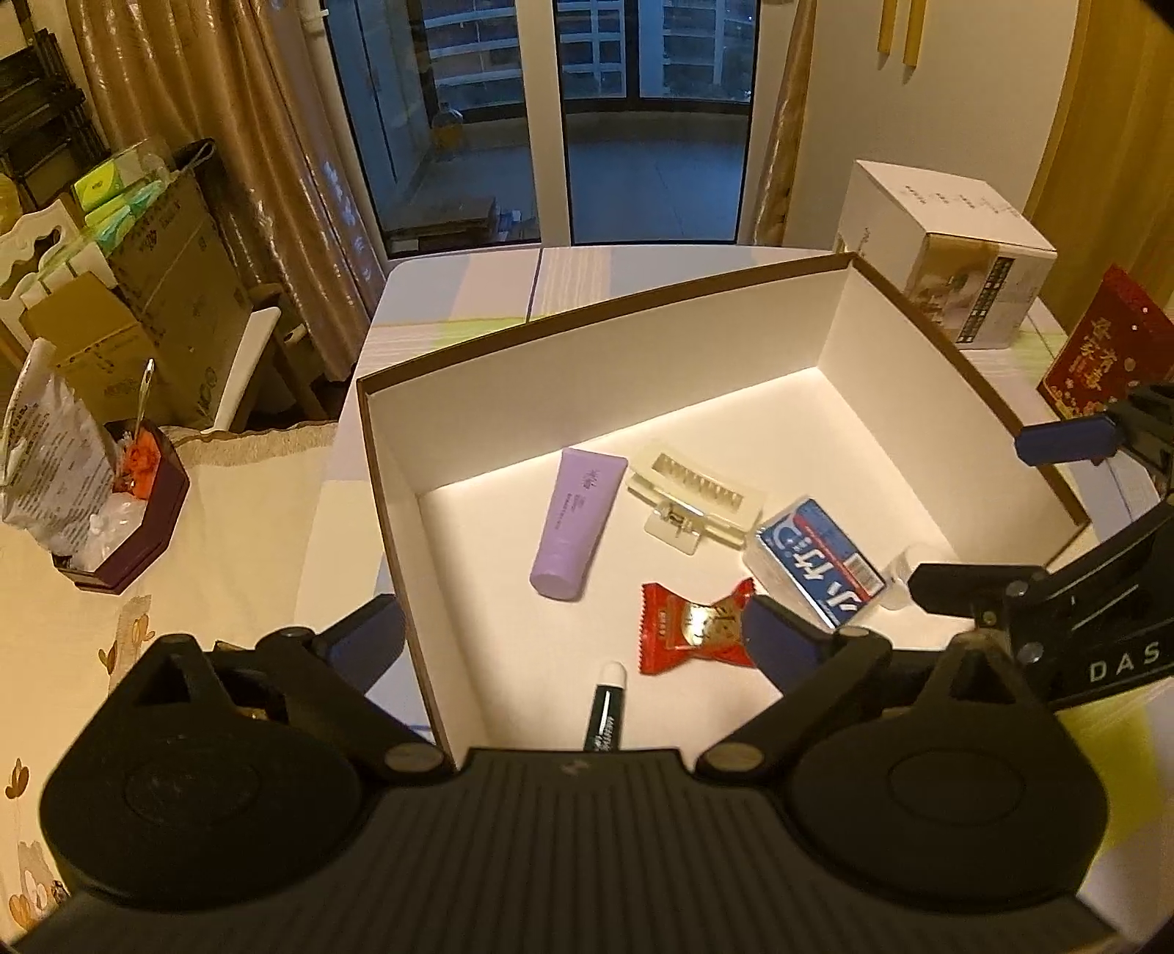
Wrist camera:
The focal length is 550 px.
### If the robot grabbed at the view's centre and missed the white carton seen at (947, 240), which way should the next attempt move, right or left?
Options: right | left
right

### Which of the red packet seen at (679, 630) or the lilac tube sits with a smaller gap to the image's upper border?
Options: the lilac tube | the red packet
the lilac tube

